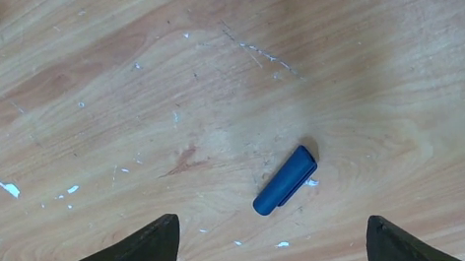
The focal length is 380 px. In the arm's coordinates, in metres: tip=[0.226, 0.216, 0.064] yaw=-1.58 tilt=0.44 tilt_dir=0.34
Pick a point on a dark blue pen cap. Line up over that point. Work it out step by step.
Dark blue pen cap: at (298, 167)
Going straight down, the gripper lands at: (276, 174)
Error right in the image: about 0.011 m
Error up in the image: about 0.005 m
Image right, in the arm's axes = (cos(yaw), sin(yaw)) = (cos(-1.58), sin(-1.58)) = (-0.009, -1.000)
Image up, in the arm's axes = (-sin(yaw), cos(yaw)) = (1.000, -0.009)
Move = error right * image right + error up * image up = 0.011 * (-0.009, -1.000) + 0.005 * (1.000, -0.009) = (0.005, -0.011) m
New position = tip + move = (0.226, 0.216) + (0.005, -0.011) = (0.231, 0.205) m
Distance to move = sqrt(0.005^2 + (-0.011)^2) = 0.012 m
Lined up before the move (within 0.02 m)? 0.012 < 0.02, so yes
